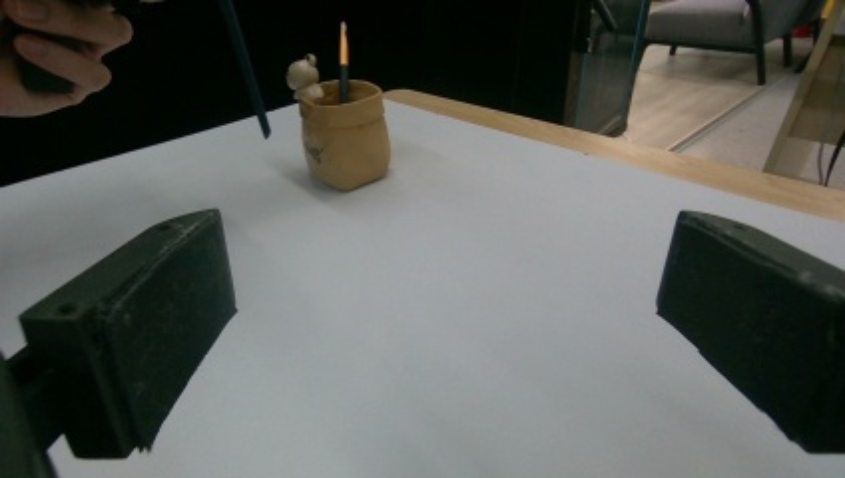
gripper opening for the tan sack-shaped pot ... 72 mm
